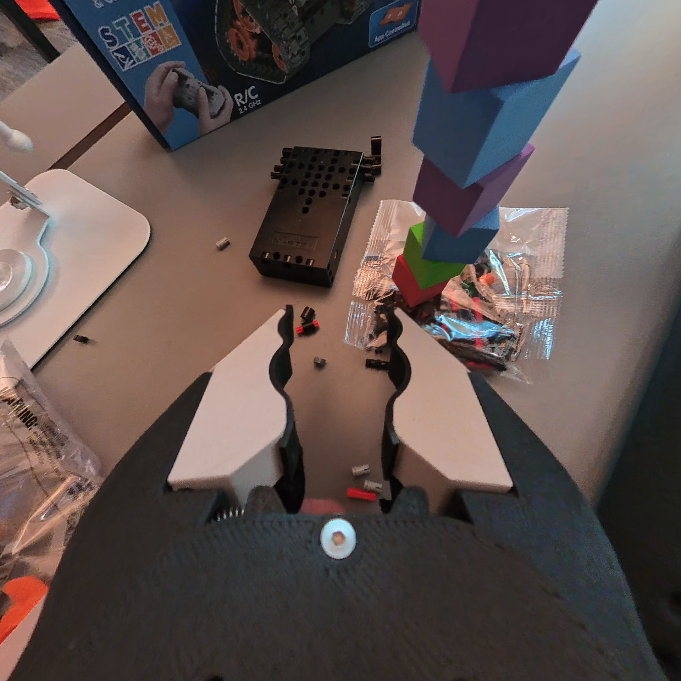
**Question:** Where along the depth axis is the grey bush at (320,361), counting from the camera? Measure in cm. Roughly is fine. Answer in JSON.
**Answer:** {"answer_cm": 18}

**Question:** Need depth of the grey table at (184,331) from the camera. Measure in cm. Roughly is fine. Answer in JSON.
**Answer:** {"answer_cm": 21}

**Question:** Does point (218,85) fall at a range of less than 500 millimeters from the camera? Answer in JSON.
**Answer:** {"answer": true}

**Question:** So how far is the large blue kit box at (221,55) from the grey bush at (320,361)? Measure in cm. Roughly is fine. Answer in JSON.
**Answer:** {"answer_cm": 26}

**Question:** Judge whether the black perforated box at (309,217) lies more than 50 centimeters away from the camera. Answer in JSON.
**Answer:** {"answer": false}

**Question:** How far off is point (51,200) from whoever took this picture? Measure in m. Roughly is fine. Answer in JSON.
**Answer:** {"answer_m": 0.27}

